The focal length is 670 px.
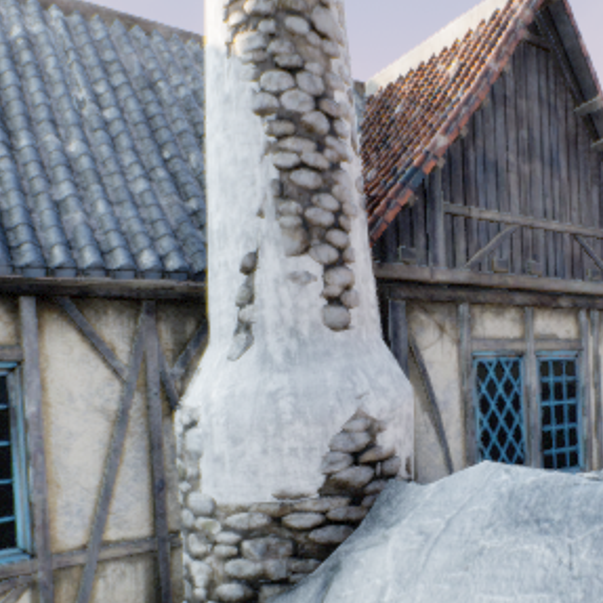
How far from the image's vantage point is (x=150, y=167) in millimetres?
6168

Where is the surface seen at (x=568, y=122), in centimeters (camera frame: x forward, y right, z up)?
(688, 278, 183)

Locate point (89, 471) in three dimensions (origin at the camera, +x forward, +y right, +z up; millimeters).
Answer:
(5076, -1468, -1250)

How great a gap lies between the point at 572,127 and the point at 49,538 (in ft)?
19.9

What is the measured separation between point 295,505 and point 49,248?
233 centimetres

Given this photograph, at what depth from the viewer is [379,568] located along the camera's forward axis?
3.74 meters

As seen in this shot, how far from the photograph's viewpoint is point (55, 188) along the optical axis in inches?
216

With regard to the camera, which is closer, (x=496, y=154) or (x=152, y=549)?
(x=152, y=549)

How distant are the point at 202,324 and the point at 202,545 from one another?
5.99 ft

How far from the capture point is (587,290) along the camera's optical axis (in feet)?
21.9

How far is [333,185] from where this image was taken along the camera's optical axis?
15.9 ft

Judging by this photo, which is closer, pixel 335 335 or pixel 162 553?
pixel 335 335

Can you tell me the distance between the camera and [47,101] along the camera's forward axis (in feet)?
20.5

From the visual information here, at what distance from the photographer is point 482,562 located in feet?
11.1

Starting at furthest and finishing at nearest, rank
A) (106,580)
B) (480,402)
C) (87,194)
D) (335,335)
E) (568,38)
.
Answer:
1. (568,38)
2. (480,402)
3. (87,194)
4. (106,580)
5. (335,335)

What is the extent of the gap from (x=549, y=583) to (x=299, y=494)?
1688 mm

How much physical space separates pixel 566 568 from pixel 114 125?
17.0 ft

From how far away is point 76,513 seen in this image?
4992 mm

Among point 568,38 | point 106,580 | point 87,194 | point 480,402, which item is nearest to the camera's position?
point 106,580

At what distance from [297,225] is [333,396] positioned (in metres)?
1.17

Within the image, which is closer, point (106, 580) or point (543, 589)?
point (543, 589)

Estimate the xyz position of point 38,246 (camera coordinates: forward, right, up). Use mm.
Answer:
(4867, -1624, 302)

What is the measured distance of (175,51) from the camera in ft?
25.9
